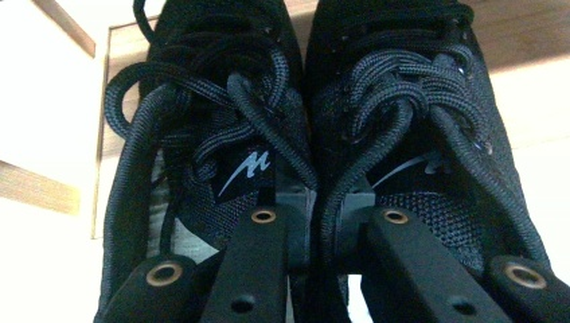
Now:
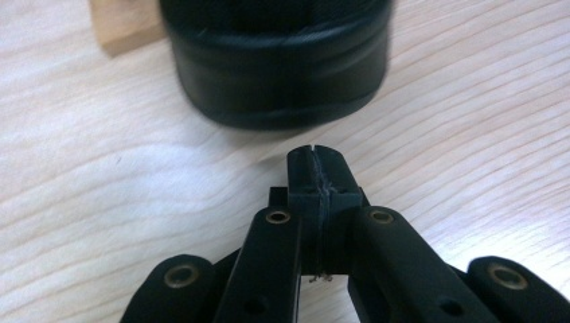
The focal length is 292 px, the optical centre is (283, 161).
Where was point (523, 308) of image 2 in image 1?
on the gripper
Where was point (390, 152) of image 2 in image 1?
out of view
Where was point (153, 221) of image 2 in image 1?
out of view
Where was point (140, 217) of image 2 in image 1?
out of view
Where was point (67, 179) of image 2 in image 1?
out of view
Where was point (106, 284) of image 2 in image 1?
out of view
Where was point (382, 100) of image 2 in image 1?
out of view
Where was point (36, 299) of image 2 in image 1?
out of view
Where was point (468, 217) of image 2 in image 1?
out of view
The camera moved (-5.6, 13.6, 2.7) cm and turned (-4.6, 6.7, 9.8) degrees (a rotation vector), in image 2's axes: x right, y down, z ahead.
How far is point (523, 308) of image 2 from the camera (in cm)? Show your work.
Match in image 1: it moves with the camera, so can't triangulate
Depth ≈ 5.0 cm
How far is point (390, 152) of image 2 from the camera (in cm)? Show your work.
Match in image 1: out of view, so can't triangulate
Depth ≈ 12.3 cm
